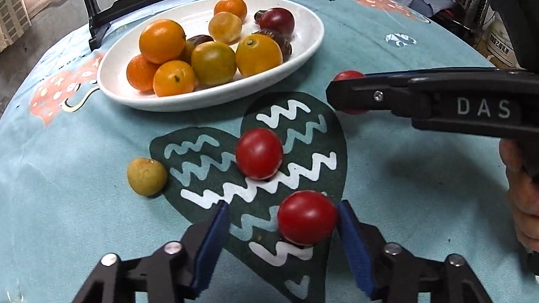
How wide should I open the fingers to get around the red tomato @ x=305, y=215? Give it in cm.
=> The width across the red tomato @ x=305, y=215 works out to 3.0 centimeters.
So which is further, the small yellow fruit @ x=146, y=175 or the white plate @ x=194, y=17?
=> Given the small yellow fruit @ x=146, y=175 and the white plate @ x=194, y=17, the farther one from the lens is the white plate.
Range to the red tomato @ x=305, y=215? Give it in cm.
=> From the lens, the red tomato @ x=305, y=215 is about 10.6 centimeters away.
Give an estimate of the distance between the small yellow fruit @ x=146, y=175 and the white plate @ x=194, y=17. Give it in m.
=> Between the small yellow fruit @ x=146, y=175 and the white plate @ x=194, y=17, the distance is 0.270 meters.
